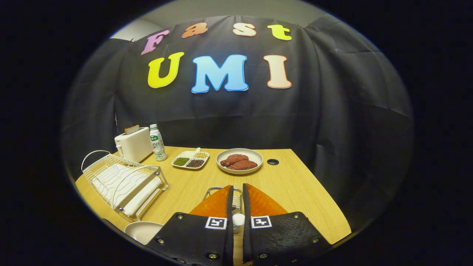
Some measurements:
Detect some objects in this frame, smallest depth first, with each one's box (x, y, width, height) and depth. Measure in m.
white bottle: [150, 124, 17, 37], 0.474 m
brown meat piece: [227, 161, 31, 9], 0.480 m
brown meat piece: [220, 154, 29, 13], 0.530 m
white plate: [216, 148, 47, 27], 0.570 m
yellow letter U: [148, 52, 36, 36], 0.613 m
blue letter M: [191, 54, 57, 39], 0.645 m

